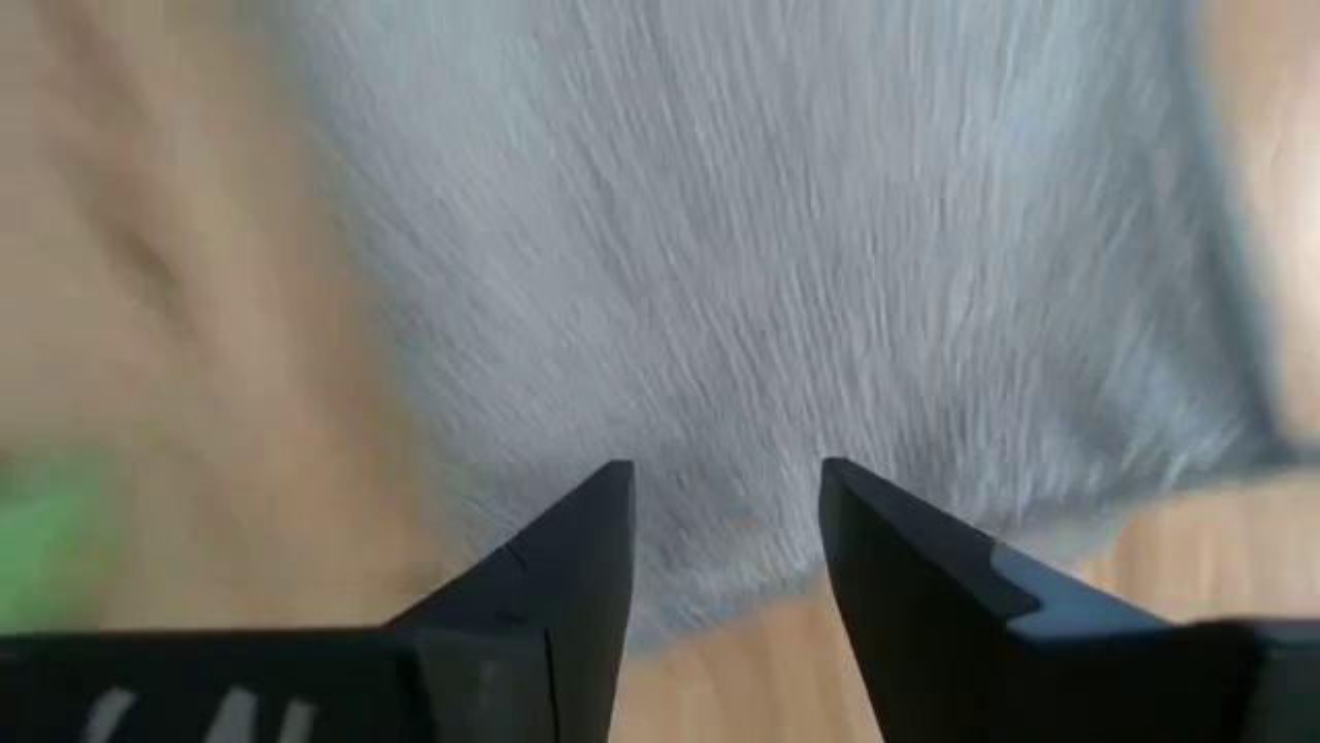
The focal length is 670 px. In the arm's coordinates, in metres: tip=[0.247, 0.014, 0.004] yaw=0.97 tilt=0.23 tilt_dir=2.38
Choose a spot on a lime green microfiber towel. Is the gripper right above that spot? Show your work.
Lime green microfiber towel: pixel (52, 483)
Where the gripper would land: (723, 460)
Gap right in the image ≈ -0.118 m
Gap up in the image ≈ -0.002 m
Image right, in the arm's axes = (cos(yaw), sin(yaw)) = (cos(0.97), sin(0.97)) = (0.565, 0.825)
Image up, in the arm's axes = (-sin(yaw), cos(yaw)) = (-0.825, 0.565)
Move = gap right × image right + gap up × image up = -0.118 × (0.565, 0.825) + (-0.002) × (-0.825, 0.565) = (-0.065, -0.098) m
Target = tip + move = (0.247, 0.014) + (-0.065, -0.098) = (0.182, -0.084) m
Length of the move = √((-0.065)² + (-0.098)²) = 0.118 m
Lined up (within 0.02 m)? 0.118 ≥ 0.02, so no
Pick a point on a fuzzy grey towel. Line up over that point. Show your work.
Fuzzy grey towel: pixel (776, 234)
Where the gripper would land: (723, 460)
Gap right in the image ≈ 0.009 m
Gap up in the image ≈ 0.041 m
Image right, in the arm's axes = (cos(yaw), sin(yaw)) = (cos(0.97), sin(0.97)) = (0.565, 0.825)
Image up, in the arm's axes = (-sin(yaw), cos(yaw)) = (-0.825, 0.565)
Move = gap right × image right + gap up × image up = 0.009 × (0.565, 0.825) + 0.041 × (-0.825, 0.565) = (-0.029, 0.031) m
Target = tip + move = (0.247, 0.014) + (-0.029, 0.031) = (0.218, 0.045) m
Length of the move = √((-0.029)² + 0.031²) = 0.042 m
Lined up to begin with (within 0.02 m)? 0.042 ≥ 0.02, so no
